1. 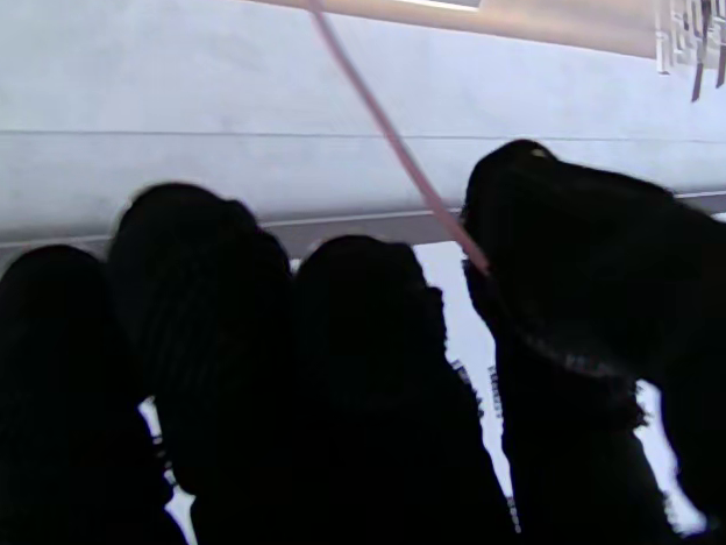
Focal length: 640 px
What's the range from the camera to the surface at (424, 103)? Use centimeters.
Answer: The camera is 49.9 centimeters from the surface at (424, 103).
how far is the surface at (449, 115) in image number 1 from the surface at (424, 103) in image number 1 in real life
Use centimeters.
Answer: Close to 2.8 centimeters.
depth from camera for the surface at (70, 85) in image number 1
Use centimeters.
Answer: It's about 38.0 centimeters away.
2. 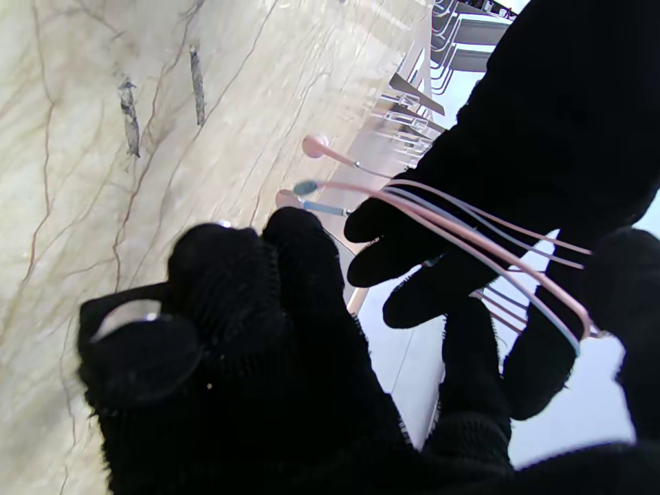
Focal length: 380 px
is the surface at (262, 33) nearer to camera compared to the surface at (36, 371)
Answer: nope
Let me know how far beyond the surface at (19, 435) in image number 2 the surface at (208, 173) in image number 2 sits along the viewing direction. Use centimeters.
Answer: by 7.1 centimeters
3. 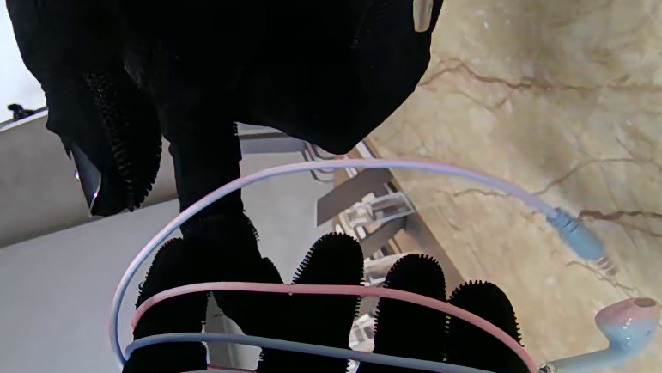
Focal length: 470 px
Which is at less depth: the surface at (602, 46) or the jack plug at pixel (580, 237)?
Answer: Pretty sure it's the surface at (602, 46).
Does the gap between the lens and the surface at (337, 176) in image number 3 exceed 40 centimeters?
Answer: yep
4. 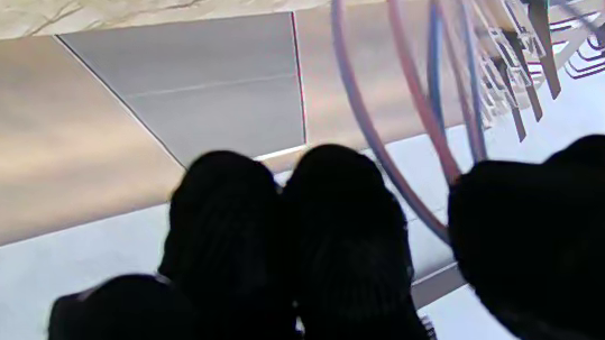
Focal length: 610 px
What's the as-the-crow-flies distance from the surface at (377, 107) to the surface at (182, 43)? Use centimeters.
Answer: Looks like 20.6 centimeters.
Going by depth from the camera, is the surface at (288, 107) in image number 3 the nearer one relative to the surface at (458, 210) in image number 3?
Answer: yep
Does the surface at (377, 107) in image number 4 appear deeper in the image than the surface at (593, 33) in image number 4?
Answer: nope
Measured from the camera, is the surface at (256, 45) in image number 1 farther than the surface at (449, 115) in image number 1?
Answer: nope
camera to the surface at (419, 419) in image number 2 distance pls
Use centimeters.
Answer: I'd say 49.0 centimeters.
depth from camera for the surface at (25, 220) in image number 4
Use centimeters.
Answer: About 46.6 centimeters from the camera.
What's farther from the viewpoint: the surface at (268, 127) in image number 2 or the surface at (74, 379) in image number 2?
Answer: The surface at (268, 127) in image number 2, by depth.
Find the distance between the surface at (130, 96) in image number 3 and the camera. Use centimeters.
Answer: Looks like 10.2 centimeters.
